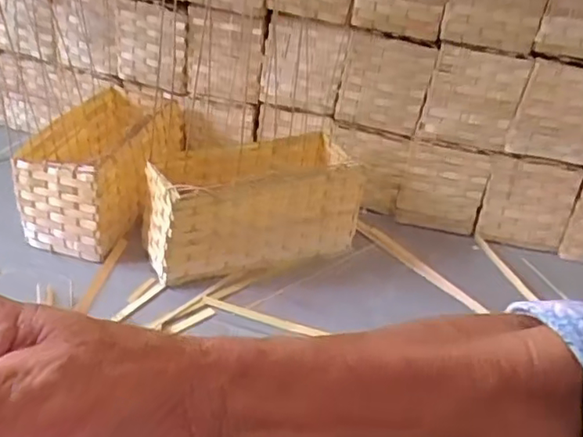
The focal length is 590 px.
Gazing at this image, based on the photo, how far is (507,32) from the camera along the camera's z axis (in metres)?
1.181

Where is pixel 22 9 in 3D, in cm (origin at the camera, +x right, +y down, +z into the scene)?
(-69.1, -53.6, 146.9)

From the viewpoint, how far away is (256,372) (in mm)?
230

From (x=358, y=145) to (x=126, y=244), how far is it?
1.880 ft

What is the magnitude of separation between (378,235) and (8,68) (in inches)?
43.29

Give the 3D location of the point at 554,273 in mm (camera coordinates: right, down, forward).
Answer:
(578, 120, 1360)

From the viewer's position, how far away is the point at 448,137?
132.3 cm

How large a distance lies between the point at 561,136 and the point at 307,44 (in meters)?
0.571

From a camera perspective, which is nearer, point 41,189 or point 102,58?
point 41,189

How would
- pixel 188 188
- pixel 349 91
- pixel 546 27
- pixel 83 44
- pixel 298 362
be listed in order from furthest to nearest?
pixel 83 44 → pixel 349 91 → pixel 546 27 → pixel 188 188 → pixel 298 362

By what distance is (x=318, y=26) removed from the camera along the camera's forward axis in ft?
4.351

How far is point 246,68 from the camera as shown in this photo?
140.4 centimetres

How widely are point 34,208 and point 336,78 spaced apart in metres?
0.711

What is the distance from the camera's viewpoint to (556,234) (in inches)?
53.13

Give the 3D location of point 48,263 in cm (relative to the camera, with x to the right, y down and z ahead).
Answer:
(-50.0, 9.2, 119.7)

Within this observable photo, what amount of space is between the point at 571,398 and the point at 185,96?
4.293ft

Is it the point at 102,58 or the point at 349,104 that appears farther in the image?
the point at 102,58

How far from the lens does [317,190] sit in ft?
3.864

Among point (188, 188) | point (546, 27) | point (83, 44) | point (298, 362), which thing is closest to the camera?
point (298, 362)

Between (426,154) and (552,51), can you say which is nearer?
(552,51)

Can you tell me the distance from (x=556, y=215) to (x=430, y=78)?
0.406m

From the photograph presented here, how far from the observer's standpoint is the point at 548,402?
273mm

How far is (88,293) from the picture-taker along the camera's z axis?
3.892ft
